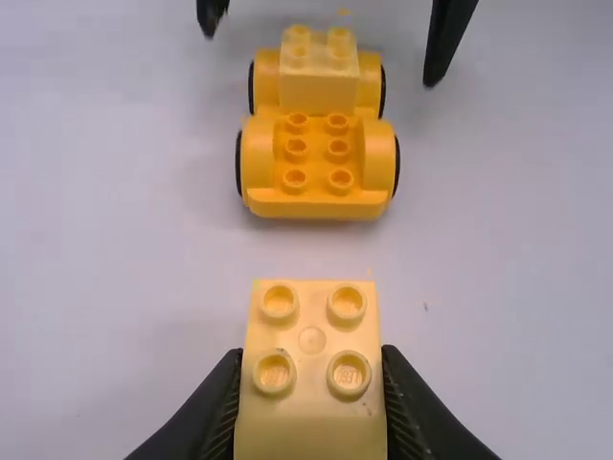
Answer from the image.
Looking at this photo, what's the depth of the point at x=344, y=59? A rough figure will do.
6in.
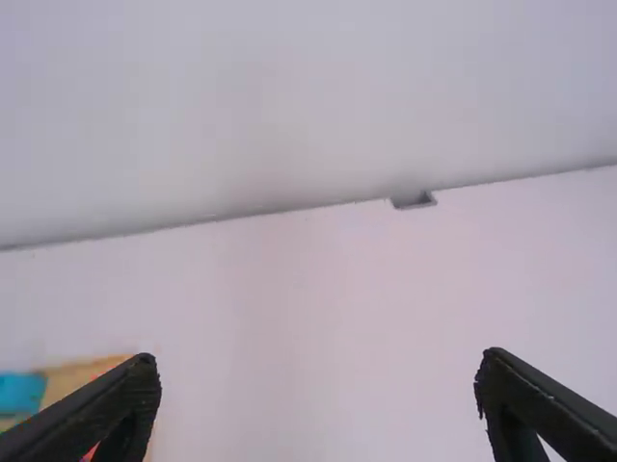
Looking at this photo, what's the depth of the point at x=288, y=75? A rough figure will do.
17in.
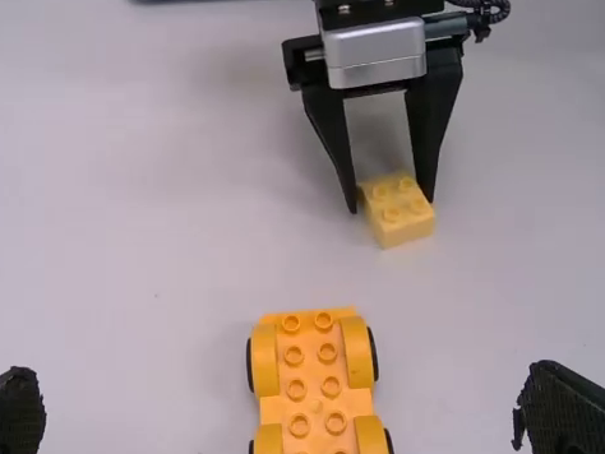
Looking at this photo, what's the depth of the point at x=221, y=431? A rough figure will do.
10in.
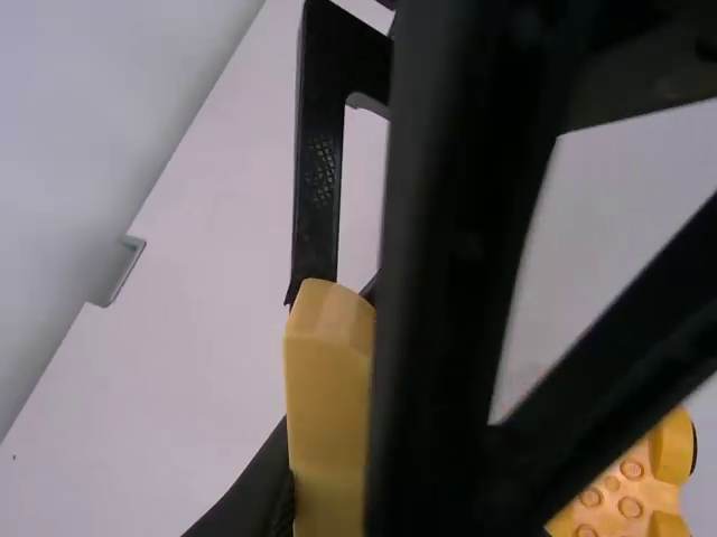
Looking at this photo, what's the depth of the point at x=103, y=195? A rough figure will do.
15in.
